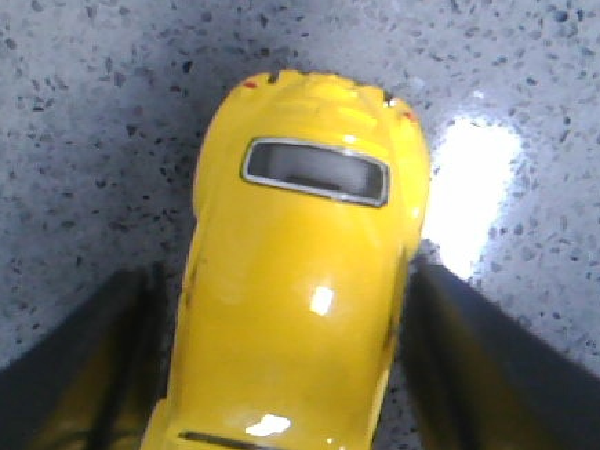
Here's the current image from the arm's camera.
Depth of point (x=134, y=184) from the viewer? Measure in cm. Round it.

That's 15 cm.

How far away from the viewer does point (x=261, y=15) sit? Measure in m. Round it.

Its depth is about 0.15 m.

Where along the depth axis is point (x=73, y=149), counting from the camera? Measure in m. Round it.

Looks like 0.15 m.

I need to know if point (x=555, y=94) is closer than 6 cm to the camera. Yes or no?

no

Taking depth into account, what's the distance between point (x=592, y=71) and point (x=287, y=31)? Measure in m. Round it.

Around 0.07 m.

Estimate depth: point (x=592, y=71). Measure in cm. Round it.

I'd estimate 15 cm.

